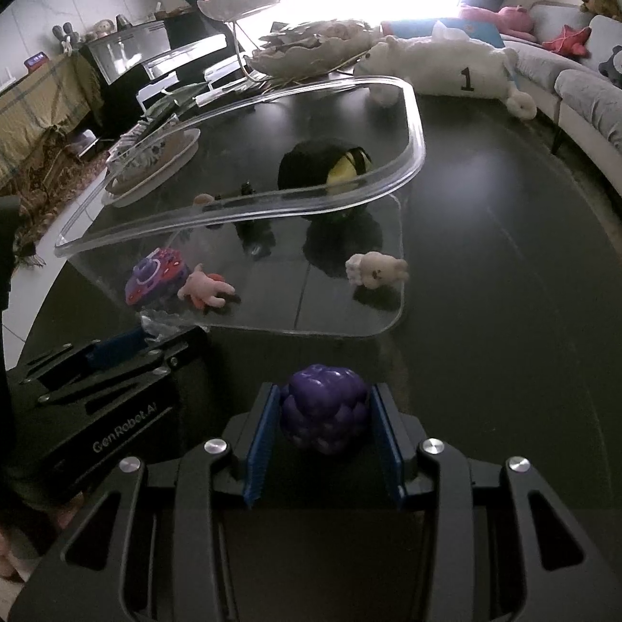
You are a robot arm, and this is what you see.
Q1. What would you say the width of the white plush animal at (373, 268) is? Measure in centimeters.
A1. Around 1.9 centimeters.

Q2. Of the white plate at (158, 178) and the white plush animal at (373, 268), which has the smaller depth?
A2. The white plush animal.

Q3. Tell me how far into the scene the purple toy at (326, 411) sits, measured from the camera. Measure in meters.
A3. Around 0.104 meters.

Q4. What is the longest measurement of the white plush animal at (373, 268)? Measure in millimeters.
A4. Around 34 millimeters.

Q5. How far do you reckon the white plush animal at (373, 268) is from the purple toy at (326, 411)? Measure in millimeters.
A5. Around 83 millimeters.

